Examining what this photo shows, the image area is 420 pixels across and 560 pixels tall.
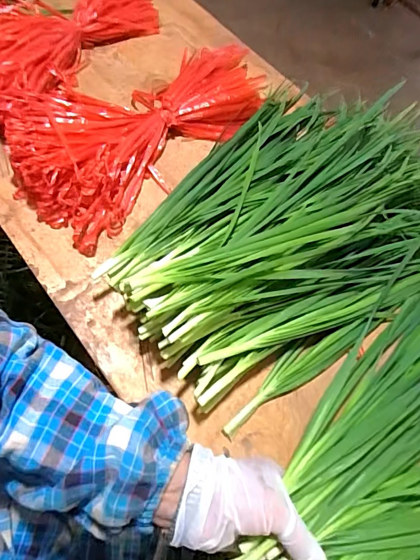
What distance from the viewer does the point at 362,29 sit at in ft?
4.87

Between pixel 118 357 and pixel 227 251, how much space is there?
151 mm

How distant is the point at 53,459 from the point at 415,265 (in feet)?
1.35

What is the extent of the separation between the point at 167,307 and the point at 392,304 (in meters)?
0.26

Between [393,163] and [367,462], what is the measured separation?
0.31m

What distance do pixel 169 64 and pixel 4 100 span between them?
0.25 metres

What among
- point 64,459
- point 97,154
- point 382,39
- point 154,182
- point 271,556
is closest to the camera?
point 64,459

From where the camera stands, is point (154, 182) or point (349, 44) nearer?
point (154, 182)

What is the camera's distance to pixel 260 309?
0.40m

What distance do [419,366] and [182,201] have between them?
0.29m

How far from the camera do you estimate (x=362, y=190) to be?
426mm

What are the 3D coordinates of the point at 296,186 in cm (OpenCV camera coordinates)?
(9.0, -10.2, 42.1)

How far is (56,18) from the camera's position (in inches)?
18.98

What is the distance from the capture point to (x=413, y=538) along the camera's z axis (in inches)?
13.46

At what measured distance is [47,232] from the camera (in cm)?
42.7

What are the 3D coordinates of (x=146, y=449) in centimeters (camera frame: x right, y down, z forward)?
(-4.7, 11.8, 29.8)

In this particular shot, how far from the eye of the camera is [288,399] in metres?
0.41

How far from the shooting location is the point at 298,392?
415mm

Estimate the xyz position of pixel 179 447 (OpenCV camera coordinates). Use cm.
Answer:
(-2.4, 12.2, 31.3)

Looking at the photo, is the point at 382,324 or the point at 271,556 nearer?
the point at 271,556

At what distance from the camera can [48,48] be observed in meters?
0.46

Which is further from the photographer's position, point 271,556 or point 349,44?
point 349,44

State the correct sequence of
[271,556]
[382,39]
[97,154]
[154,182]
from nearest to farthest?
1. [271,556]
2. [97,154]
3. [154,182]
4. [382,39]
